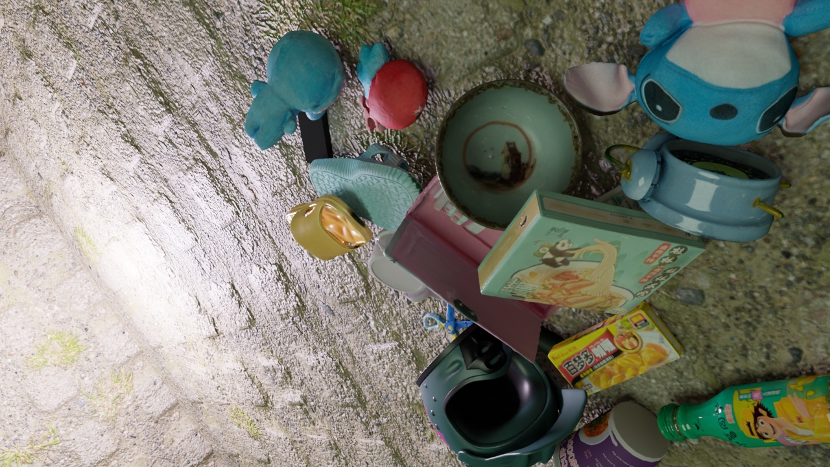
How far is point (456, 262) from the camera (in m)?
0.667
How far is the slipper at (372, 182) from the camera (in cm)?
88.4
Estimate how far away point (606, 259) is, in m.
0.623
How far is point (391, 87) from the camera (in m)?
0.740
